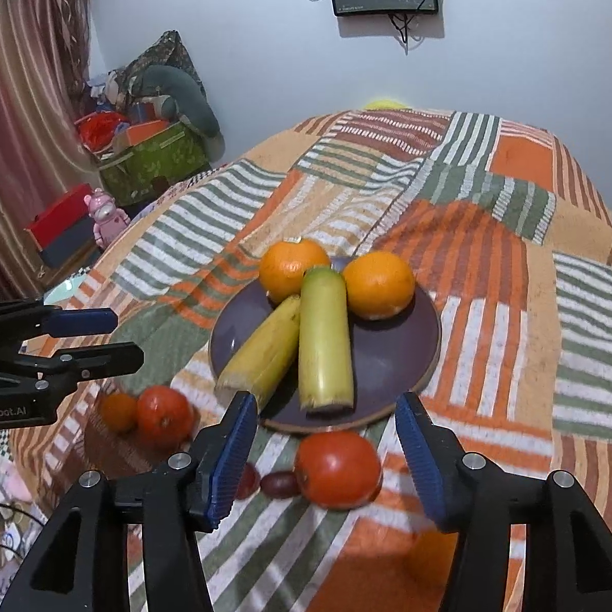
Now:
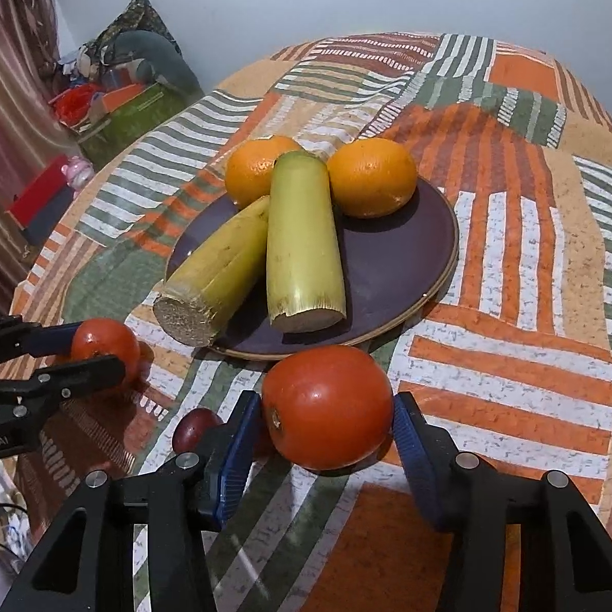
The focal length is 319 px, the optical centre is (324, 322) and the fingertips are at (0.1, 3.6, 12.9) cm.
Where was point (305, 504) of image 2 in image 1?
[310, 541]
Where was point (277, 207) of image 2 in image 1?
[308, 319]
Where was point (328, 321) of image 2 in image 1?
[340, 408]
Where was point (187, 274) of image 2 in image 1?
[242, 368]
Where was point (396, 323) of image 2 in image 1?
[387, 411]
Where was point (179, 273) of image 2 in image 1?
[235, 365]
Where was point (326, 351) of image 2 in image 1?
[340, 435]
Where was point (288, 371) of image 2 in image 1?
[312, 445]
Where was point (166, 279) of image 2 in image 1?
[213, 357]
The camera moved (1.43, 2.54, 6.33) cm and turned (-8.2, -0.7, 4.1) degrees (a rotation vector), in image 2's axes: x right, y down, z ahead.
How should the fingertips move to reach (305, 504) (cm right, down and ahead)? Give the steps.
Same point in image 1: (310, 541)
Lens distortion: too large to triangulate
Depth by eye ≈ 11.2 cm
Right of the camera ≈ -0.8 cm
Down from the camera ≈ 7.2 cm
Offset = (right, down, depth) - fingertips = (-0.8, 7.2, 11.2) - (0.1, 3.6, 12.9) = (-0.9, 3.6, -1.7) cm
Between the fingers? no
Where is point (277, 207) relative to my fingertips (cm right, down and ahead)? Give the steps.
Same point in image 1: (308, 319)
Lens distortion: too large to triangulate
Depth by eye ≈ 15.7 cm
Right of the camera ≈ -2.5 cm
Down from the camera ≈ -6.0 cm
Offset = (right, down, depth) - fingertips = (-2.5, -6.0, 15.7) - (0.1, 3.6, 12.9) = (-2.6, -9.6, 2.8) cm
Between the fingers? no
